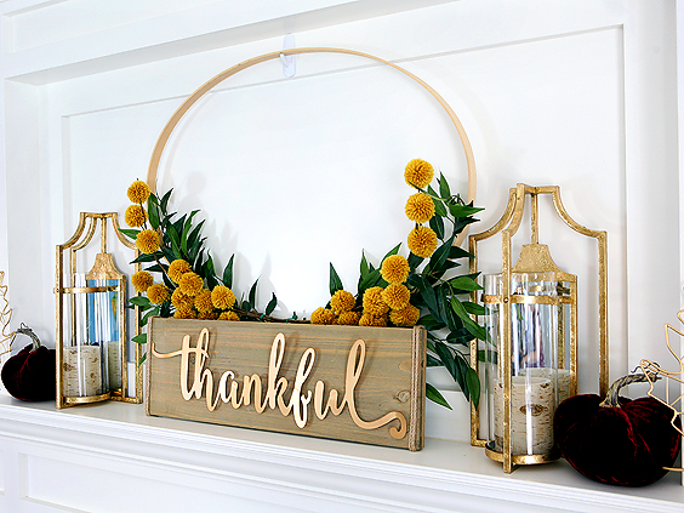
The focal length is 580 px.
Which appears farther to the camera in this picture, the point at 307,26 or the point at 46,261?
the point at 46,261

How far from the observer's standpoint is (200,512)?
1.20 meters

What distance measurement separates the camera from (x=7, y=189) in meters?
1.42

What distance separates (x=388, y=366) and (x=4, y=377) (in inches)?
37.1

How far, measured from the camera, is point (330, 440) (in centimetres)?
104

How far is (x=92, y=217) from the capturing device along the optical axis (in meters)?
1.39

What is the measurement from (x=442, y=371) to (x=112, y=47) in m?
1.01

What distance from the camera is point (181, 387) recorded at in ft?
3.83

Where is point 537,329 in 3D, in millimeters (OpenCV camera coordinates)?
(303, 113, 906)

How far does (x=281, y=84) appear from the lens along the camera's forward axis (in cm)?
122

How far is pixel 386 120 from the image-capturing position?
3.68 feet

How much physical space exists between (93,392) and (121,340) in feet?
0.43

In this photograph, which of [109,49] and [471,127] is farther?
[109,49]

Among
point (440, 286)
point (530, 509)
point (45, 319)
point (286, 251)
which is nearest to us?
point (530, 509)

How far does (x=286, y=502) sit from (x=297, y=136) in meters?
0.72

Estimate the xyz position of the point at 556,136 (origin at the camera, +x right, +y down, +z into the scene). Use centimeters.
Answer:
(36, -20, 100)

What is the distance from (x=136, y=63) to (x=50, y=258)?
0.56 m

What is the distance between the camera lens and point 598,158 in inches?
38.0

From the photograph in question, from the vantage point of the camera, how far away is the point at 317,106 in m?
1.18

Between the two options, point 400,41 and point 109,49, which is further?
point 109,49

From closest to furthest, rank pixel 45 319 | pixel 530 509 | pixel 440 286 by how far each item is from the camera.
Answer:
pixel 530 509 < pixel 440 286 < pixel 45 319

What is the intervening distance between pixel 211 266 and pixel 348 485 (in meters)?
0.54

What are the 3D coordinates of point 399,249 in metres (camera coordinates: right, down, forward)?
(0.11, -0.01, 1.10)
